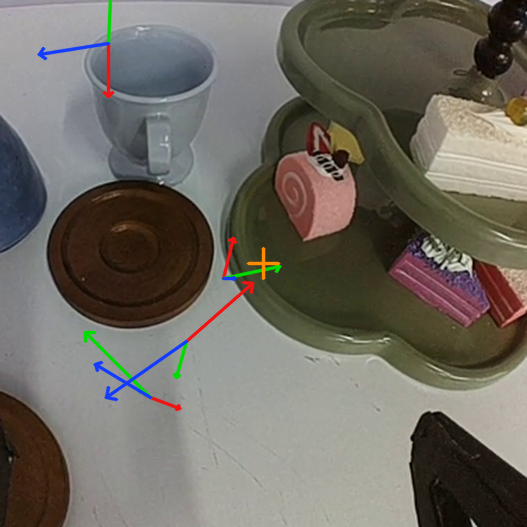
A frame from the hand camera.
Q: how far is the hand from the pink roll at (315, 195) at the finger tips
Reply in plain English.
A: Distance from the fingertips to the pink roll at (315, 195): 0.232 m.
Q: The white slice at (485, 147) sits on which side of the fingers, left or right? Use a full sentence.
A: For alignment with the white slice at (485, 147), the direction of travel is right.
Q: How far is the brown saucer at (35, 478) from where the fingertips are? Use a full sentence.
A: Measured from the fingertips, the brown saucer at (35, 478) is 0.178 m away.
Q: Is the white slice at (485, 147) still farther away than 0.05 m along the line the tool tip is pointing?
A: Yes.
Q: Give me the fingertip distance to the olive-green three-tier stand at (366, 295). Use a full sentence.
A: The gap from the gripper tips to the olive-green three-tier stand at (366, 295) is around 0.234 m.
